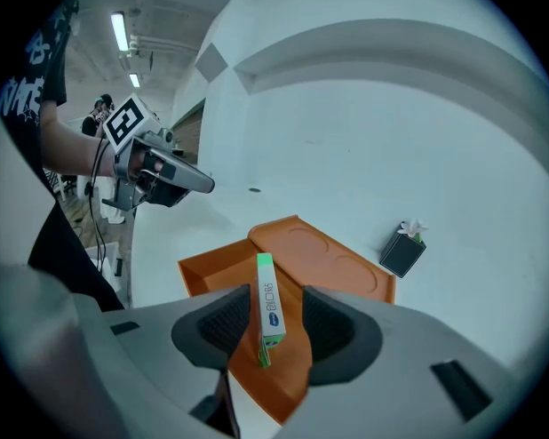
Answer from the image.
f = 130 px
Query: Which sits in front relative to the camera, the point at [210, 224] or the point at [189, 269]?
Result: the point at [189, 269]
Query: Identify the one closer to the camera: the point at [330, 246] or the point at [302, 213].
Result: the point at [330, 246]
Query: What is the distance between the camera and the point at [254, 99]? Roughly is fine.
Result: roughly 82 centimetres
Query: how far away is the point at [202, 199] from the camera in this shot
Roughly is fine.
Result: roughly 55 centimetres
